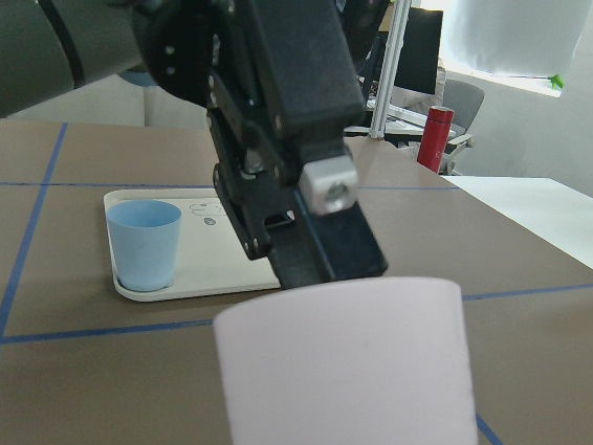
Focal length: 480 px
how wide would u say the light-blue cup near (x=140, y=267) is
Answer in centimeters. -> 6.6 centimeters.
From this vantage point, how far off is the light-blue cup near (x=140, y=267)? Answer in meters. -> 0.508 meters.
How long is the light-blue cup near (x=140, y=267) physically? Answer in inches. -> 4.0 inches.
